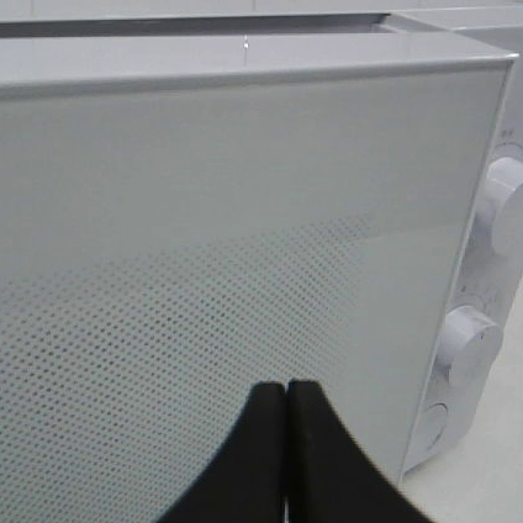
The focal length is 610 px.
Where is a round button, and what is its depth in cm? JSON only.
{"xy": [470, 339], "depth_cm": 27.7}
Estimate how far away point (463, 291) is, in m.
0.284
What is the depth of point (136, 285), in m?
0.156
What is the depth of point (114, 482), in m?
0.183
